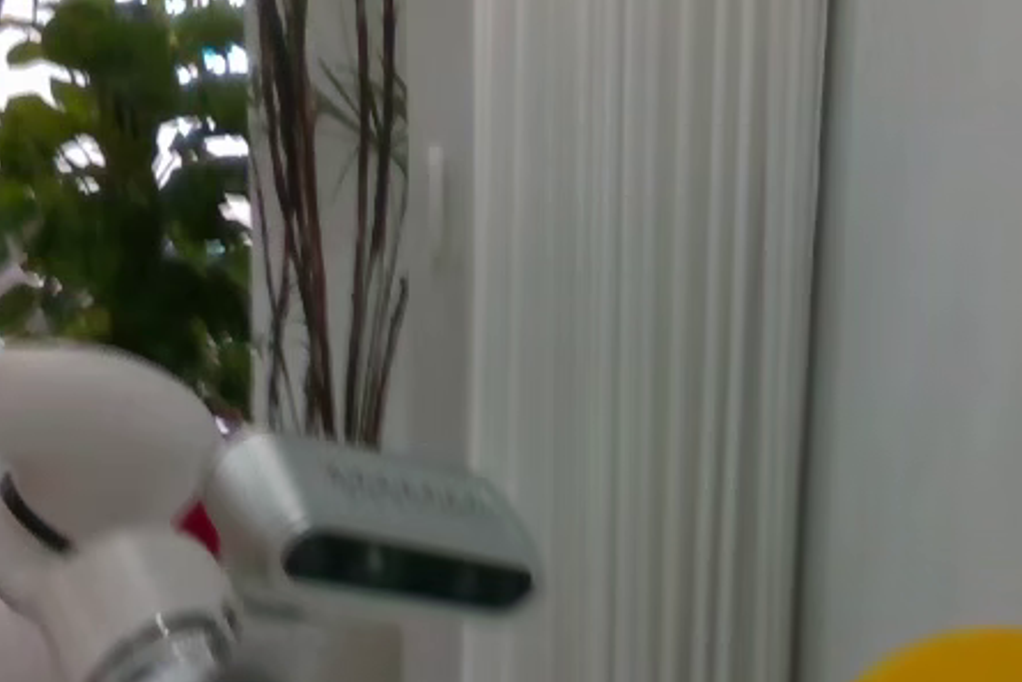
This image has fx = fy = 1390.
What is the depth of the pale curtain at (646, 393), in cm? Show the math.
Real size ≈ 39.0 cm
Endpoints: (468, 392), (803, 394)
Apparent size = √((803 − 468)² + (394 − 392)²) = 335 px
Depth = focal length × real size ÷ apparent size = 1390 × 39.0 ÷ 335 = 161.8 cm
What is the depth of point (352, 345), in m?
2.181
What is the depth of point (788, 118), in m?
1.527
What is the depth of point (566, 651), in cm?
157.7
